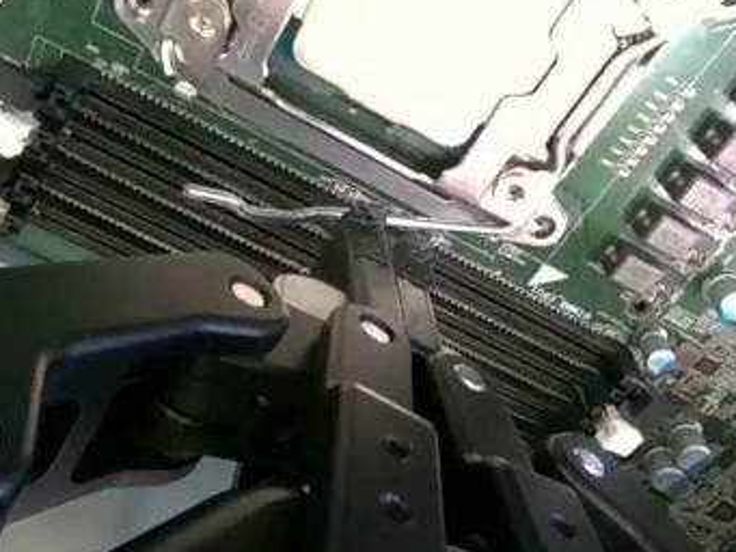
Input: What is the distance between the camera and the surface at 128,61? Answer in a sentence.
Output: The surface at 128,61 appears at a camera distance of 16.7 cm.
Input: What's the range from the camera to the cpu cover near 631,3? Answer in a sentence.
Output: The cpu cover near 631,3 appears at a camera distance of 16.1 cm.
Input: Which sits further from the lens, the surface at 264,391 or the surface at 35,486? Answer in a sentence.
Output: Looking at the surface at 35,486 and the surface at 264,391, the one further back is the surface at 264,391.
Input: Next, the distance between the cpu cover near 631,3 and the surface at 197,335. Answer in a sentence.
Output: Going straight from the cpu cover near 631,3 to the surface at 197,335 covers 10.7 cm.
